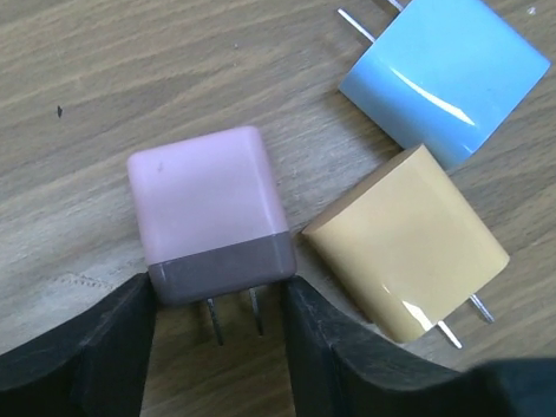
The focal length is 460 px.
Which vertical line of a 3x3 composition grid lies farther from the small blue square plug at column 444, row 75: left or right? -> left
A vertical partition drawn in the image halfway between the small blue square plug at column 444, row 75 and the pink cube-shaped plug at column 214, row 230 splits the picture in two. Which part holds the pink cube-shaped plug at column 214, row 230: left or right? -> left
